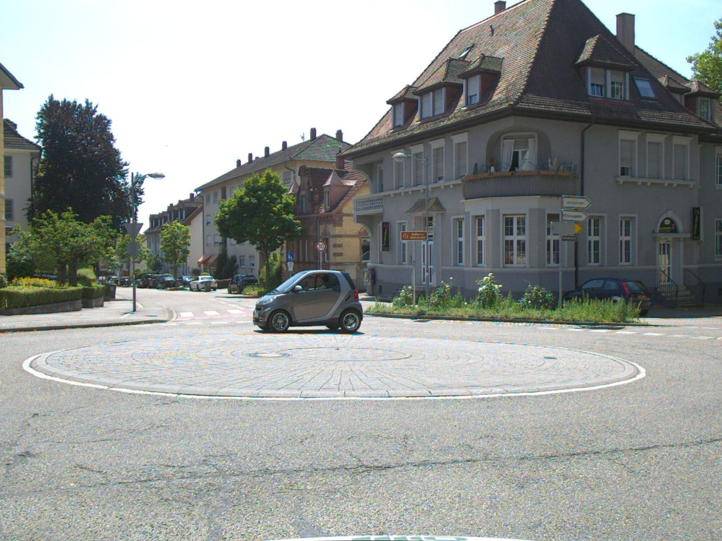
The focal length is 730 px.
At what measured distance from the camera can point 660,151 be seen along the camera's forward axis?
3542 cm

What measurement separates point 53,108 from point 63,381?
49442mm

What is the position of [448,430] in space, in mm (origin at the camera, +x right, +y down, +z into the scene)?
(793, 1378, 6559)

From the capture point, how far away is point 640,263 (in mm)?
34668

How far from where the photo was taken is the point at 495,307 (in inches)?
955

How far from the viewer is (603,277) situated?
29.1 meters

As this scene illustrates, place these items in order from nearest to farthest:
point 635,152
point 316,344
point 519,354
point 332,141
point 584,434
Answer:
1. point 584,434
2. point 519,354
3. point 316,344
4. point 635,152
5. point 332,141

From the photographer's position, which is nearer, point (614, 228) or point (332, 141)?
point (614, 228)

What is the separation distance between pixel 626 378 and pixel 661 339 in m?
7.88

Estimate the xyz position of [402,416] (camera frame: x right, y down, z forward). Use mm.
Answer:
(399, 1345, 7048)

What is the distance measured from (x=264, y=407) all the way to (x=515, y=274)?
984 inches

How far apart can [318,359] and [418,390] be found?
3851 mm

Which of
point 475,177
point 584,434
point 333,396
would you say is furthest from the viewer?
point 475,177

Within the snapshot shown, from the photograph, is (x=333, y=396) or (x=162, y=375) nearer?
(x=333, y=396)

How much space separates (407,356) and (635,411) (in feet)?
17.6

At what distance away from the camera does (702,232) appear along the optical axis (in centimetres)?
3616

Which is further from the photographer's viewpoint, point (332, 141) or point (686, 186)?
point (332, 141)

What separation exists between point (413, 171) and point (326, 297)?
21.4 metres

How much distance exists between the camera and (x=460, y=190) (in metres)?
35.0

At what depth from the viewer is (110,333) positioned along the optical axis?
59.5ft

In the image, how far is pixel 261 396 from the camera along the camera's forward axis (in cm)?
803

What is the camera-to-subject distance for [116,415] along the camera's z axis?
710 cm

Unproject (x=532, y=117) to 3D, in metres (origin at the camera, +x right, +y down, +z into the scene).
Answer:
(7.49, -6.35, 31.61)
